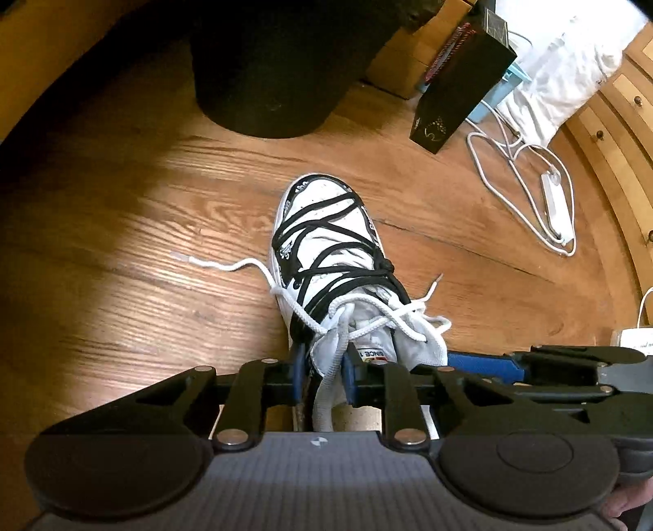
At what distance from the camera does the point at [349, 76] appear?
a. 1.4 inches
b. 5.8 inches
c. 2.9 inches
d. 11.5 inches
d

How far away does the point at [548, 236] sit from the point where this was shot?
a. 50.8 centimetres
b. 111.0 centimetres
a

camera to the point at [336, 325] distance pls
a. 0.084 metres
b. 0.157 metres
b

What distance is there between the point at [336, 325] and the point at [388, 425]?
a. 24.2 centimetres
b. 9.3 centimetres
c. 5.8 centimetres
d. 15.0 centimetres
b

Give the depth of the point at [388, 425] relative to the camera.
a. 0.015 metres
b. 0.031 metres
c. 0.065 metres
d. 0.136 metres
c

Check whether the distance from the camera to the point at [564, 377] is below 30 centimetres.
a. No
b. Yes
b

